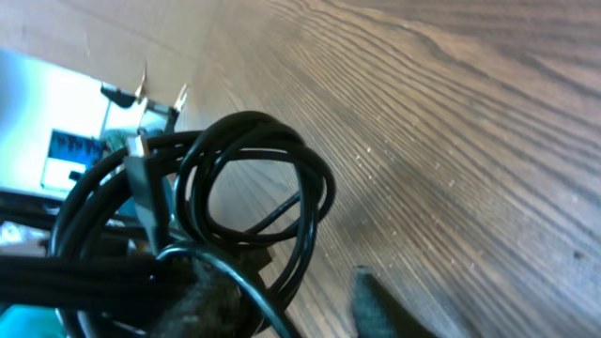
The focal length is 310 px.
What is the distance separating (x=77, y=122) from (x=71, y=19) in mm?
2697

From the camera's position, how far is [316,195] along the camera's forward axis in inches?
5.48

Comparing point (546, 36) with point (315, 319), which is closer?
point (546, 36)

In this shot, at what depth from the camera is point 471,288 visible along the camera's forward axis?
135 millimetres

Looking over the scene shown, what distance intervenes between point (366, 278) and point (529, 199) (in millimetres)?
91

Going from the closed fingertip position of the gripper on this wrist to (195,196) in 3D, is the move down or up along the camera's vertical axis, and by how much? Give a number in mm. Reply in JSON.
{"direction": "up", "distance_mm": 24}

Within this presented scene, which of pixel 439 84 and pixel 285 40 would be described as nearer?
pixel 439 84

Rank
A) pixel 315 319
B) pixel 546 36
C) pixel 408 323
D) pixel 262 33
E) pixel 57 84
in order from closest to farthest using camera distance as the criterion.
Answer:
pixel 408 323 < pixel 546 36 < pixel 315 319 < pixel 262 33 < pixel 57 84

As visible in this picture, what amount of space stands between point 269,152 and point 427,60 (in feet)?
0.40

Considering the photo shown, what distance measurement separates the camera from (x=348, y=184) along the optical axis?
216mm

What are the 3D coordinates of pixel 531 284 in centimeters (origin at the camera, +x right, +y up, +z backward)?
(9.1, -4.6, -11.8)

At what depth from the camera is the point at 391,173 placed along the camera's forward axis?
7.38 inches

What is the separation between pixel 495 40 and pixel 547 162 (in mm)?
69

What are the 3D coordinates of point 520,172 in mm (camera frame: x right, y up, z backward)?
(96, -2, -130)

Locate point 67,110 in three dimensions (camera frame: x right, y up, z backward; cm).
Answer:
(-211.9, 52.2, -277.3)

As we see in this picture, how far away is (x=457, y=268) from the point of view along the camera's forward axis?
14.2 cm

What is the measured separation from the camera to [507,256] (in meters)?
0.13

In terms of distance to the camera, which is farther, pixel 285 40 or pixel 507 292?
pixel 285 40

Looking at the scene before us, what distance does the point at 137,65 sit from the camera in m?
0.75

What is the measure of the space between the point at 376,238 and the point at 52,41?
824 mm

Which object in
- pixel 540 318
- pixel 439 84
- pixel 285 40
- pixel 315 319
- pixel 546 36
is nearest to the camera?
pixel 540 318

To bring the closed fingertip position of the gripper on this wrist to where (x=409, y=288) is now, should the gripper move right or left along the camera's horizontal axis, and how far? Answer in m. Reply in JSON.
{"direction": "right", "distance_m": 0.059}

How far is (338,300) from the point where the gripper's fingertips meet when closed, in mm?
118

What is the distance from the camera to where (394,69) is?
0.677 ft

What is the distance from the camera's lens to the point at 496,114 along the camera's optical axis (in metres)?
0.14

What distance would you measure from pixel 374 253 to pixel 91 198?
0.483ft

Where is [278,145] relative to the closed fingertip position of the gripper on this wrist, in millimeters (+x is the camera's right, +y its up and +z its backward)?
(-8, 44, -33)
